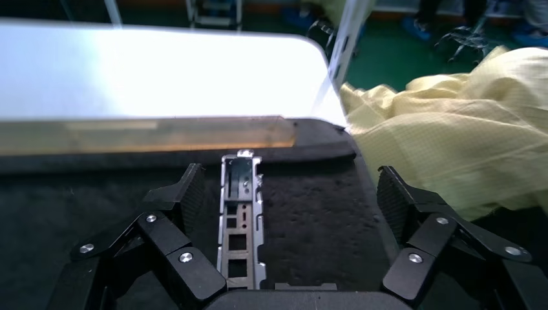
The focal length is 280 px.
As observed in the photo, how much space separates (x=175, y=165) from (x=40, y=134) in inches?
4.88

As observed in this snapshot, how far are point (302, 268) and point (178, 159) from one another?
14.1 centimetres

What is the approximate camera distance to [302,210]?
241 mm

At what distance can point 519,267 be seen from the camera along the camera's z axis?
81 mm

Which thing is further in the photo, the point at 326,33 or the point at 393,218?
the point at 326,33

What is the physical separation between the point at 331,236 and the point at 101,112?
0.843 feet

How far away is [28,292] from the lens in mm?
177

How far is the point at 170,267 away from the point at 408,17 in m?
2.88

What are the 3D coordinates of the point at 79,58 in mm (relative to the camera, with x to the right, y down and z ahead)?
(-238, -121, 339)

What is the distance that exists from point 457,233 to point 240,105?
0.27 metres

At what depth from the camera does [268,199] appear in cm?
24.2

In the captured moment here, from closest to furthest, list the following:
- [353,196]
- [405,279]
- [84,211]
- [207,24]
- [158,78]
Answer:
[405,279] < [84,211] < [353,196] < [158,78] < [207,24]

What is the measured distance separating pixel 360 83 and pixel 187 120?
172.7 centimetres

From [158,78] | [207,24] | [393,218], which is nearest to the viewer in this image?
[393,218]

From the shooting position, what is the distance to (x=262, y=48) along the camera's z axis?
0.42m

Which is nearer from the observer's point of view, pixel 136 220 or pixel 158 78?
pixel 136 220

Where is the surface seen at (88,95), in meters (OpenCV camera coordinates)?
(-0.201, -0.067, 0.300)

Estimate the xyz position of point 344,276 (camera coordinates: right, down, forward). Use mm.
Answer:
(52, 90, 214)

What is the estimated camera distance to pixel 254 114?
0.32 meters

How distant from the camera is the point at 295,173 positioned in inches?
10.32

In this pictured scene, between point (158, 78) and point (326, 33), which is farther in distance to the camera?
point (326, 33)

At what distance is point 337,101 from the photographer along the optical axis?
368 mm

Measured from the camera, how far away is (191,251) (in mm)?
86
